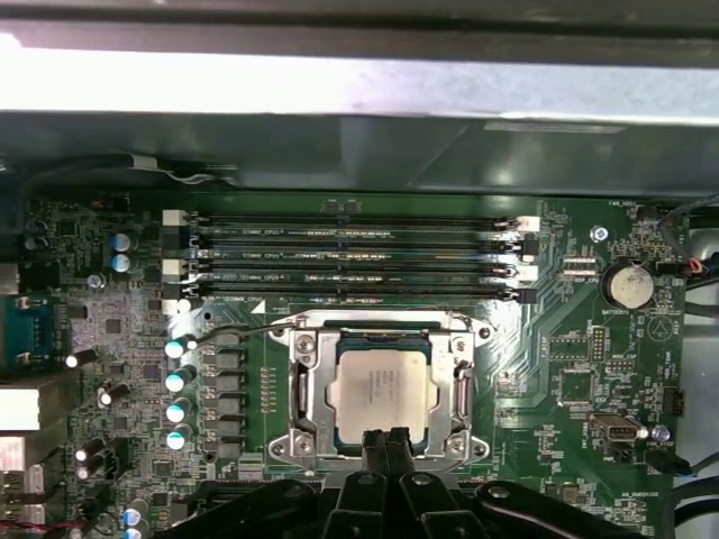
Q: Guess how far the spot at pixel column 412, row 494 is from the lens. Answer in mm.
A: 103 mm
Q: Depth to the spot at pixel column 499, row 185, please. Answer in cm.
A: 18.4 cm
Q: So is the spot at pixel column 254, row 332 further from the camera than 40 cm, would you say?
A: No
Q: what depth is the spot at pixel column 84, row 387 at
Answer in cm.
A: 20.1 cm
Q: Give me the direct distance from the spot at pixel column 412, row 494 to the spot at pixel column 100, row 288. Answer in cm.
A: 16.5 cm
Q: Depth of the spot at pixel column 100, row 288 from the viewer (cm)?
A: 19.8 cm
